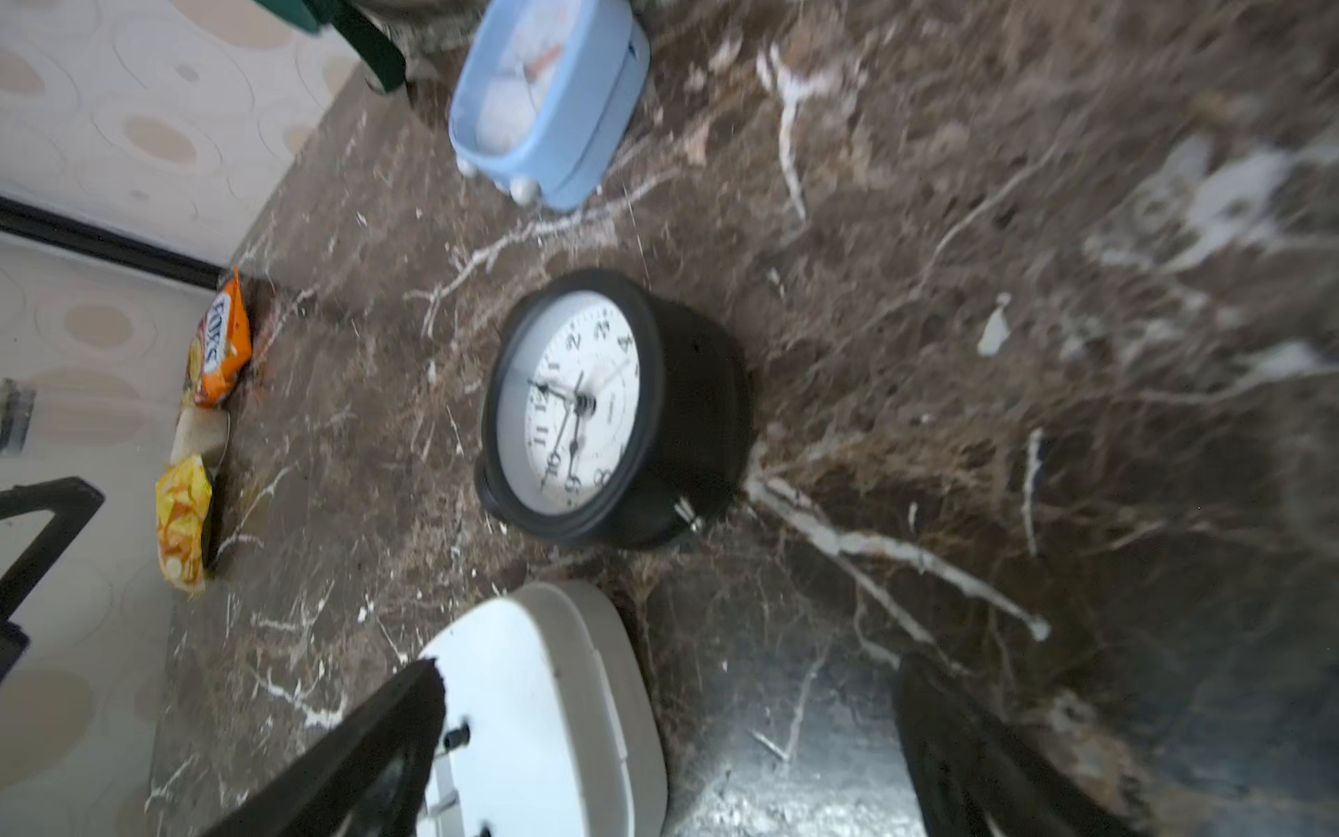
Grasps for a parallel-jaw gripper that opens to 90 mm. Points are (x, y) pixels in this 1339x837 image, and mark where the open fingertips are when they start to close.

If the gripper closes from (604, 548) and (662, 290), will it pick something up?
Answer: Yes

